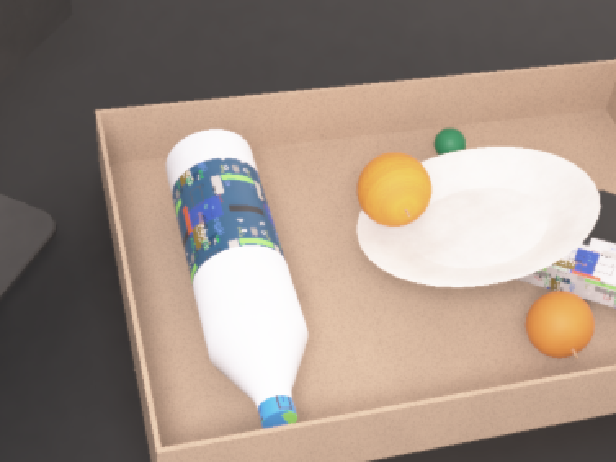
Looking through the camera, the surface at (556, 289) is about 103.6 cm away.
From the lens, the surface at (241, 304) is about 90.6 cm away.
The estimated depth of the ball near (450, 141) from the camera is 115.1 cm.
